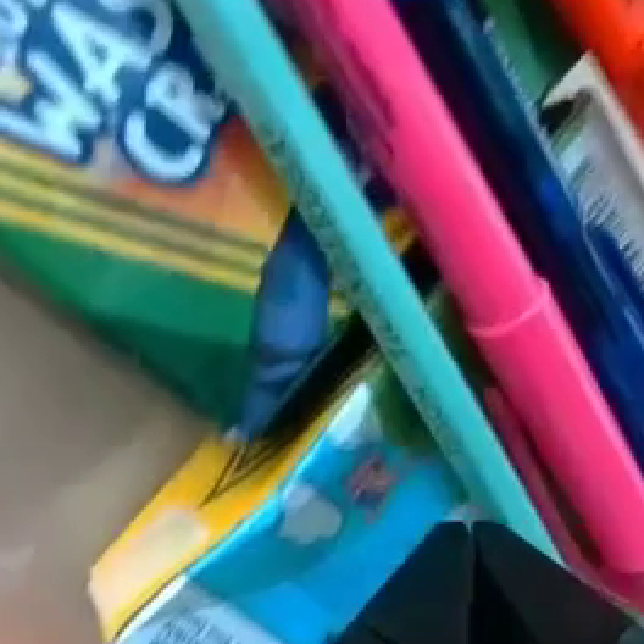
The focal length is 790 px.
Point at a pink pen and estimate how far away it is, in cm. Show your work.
Pixel: (391, 110)
Endpoints: (446, 287), (518, 246)
Size in pixels = sqrt((518 - 446)^2 + (287 - 246)^2) = 83 px
Real size ≈ 1.0 cm
Depth = focal length * real size / size in pixels = 790 * 1.0 / 83 = 9.5 cm
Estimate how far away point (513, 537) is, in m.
0.097
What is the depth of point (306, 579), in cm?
10.7
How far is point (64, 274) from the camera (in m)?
0.085
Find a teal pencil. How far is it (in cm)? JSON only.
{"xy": [240, 47], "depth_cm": 8.0}
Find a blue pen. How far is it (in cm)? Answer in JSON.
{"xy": [596, 291], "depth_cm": 10.8}
